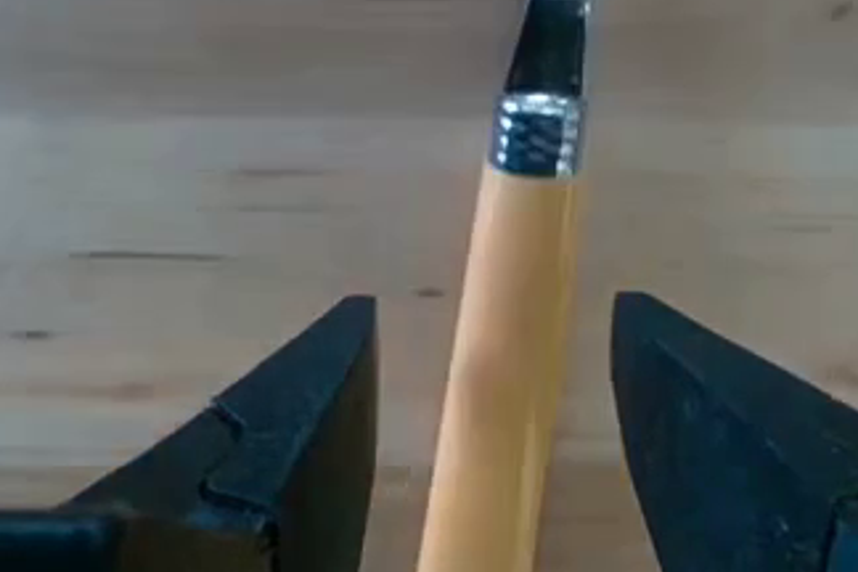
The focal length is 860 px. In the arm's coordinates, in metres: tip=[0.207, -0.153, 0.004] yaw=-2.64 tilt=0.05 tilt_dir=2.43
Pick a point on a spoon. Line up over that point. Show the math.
Spoon: at (538, 101)
Spot straight below the gripper: (500, 284)
Error right in the image: about 0.004 m
Error up in the image: about 0.025 m
Image right, in the arm's axes = (cos(yaw), sin(yaw)) = (cos(-2.64), sin(-2.64)) = (-0.877, -0.481)
Image up, in the arm's axes = (-sin(yaw), cos(yaw)) = (0.481, -0.877)
Move = error right * image right + error up * image up = 0.004 * (-0.877, -0.481) + 0.025 * (0.481, -0.877) = (0.009, -0.024) m
Goal = tip + move = (0.207, -0.153) + (0.009, -0.024) = (0.216, -0.177) m
Length of the move = sqrt(0.009^2 + (-0.024)^2) = 0.026 m
Lined up before the move (within 0.02 m)? 0.026 >= 0.02, so no
